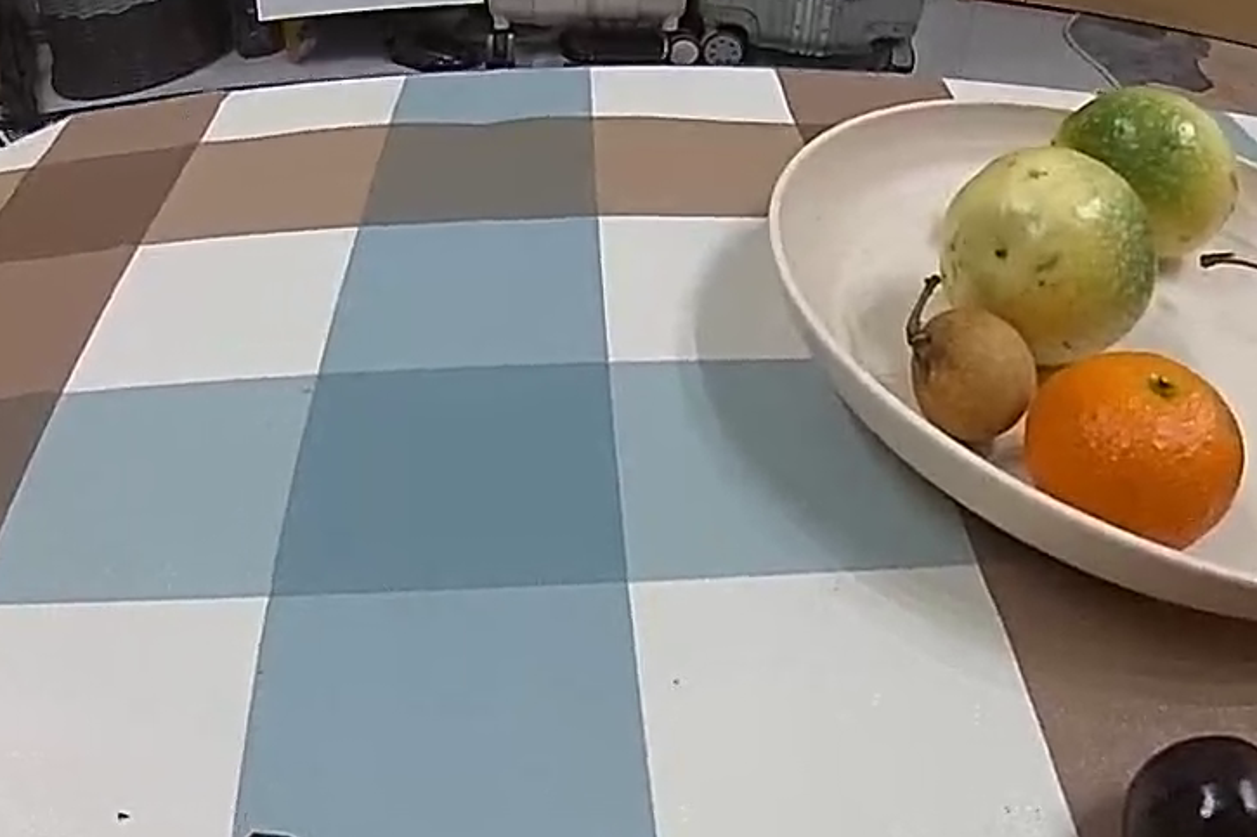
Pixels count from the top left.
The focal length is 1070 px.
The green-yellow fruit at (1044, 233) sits 237 millimetres from the camera.
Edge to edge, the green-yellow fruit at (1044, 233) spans 53 millimetres.
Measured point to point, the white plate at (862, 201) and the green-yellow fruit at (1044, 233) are 86 millimetres apart.
